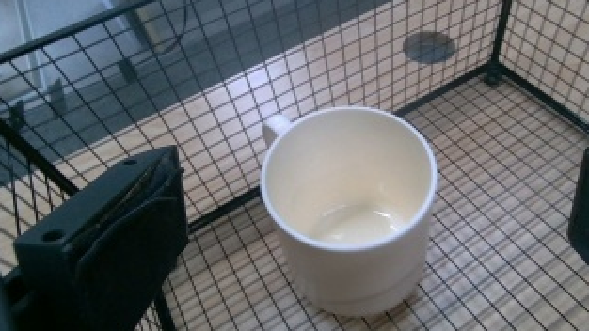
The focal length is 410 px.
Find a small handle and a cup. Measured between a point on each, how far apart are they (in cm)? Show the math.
Small handle: at (277, 123), depth ≈ 23.7 cm
Cup: at (350, 166), depth ≈ 25.5 cm
Gap across the image ≈ 5.0 cm
Depth gap = 25.5 − 23.7 = 1.8 cm
Distance = √(gap across the image² + depth gap²) = √(5.0² + 1.8²) = 5.3 cm
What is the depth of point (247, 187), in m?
0.31
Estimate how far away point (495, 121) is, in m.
0.33
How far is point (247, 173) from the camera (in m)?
0.32
